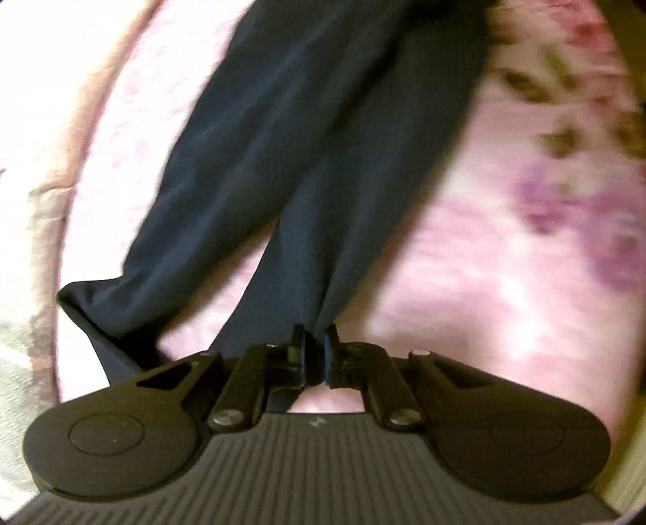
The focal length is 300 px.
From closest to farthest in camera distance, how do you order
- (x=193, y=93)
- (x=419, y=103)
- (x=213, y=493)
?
(x=213, y=493), (x=419, y=103), (x=193, y=93)

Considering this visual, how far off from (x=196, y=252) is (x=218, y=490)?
157 millimetres

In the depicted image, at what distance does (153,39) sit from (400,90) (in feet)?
1.41

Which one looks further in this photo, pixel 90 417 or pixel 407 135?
pixel 407 135

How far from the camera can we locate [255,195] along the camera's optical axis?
168 millimetres

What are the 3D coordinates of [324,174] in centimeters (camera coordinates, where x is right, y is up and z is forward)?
(0.2, 4.2, 15.0)

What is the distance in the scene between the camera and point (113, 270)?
283 mm

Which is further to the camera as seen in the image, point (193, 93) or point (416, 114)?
point (193, 93)

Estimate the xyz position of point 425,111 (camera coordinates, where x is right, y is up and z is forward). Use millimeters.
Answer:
(52, 73, 131)

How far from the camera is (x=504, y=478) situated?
1.35 inches

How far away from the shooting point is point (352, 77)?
0.14m

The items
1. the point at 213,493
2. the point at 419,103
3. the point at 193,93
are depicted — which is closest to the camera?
the point at 213,493

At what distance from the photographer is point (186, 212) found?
183mm

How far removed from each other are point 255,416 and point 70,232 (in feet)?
1.43

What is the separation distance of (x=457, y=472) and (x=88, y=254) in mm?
418

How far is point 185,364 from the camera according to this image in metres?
0.08

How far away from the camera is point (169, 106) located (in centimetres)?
28.0

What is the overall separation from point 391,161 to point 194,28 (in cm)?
37.3

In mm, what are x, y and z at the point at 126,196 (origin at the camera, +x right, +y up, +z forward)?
(-221, 69, 285)

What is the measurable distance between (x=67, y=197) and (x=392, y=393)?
495 mm

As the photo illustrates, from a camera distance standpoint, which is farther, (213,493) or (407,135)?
(407,135)

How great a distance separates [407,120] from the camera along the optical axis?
133 mm

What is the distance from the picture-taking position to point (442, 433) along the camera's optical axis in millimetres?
49
